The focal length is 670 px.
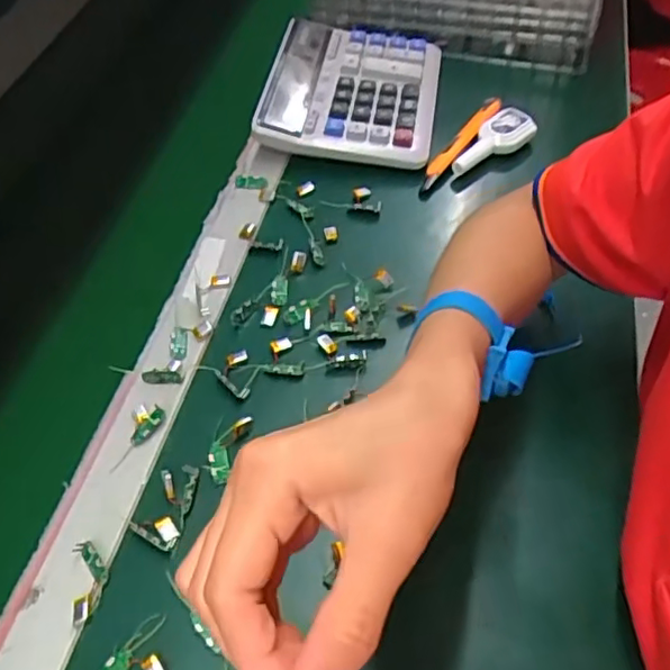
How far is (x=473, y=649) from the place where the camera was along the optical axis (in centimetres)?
35.7

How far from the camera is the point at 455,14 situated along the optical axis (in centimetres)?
66.1

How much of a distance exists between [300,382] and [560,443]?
17.7 centimetres

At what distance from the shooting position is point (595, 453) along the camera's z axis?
42.0 centimetres

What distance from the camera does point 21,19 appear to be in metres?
1.078

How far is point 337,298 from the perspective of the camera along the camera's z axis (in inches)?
19.49

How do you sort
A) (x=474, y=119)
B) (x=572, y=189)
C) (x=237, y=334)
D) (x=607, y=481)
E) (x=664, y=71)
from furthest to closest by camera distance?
(x=664, y=71)
(x=474, y=119)
(x=237, y=334)
(x=607, y=481)
(x=572, y=189)

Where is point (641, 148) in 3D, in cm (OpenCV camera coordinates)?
(15.2, -9.2, 33.1)

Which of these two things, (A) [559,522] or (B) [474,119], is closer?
(A) [559,522]

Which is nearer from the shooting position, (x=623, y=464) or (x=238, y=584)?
(x=238, y=584)

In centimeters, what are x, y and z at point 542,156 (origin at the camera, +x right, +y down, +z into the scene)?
(22.1, -19.0, 71.2)

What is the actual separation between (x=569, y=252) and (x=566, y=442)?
0.430 feet

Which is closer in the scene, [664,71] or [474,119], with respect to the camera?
[474,119]

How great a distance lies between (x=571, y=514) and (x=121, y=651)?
0.869 feet

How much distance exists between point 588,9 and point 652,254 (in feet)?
1.301

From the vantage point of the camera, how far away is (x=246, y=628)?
20.4 centimetres

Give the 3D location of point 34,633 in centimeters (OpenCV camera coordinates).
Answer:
(-16.8, 16.7, 37.3)

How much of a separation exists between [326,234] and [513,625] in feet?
1.035

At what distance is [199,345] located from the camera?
1.593ft

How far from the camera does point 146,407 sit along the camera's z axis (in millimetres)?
451

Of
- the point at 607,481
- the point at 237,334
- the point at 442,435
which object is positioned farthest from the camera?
the point at 237,334

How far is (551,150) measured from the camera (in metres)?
0.710

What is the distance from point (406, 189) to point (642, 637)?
0.382 m
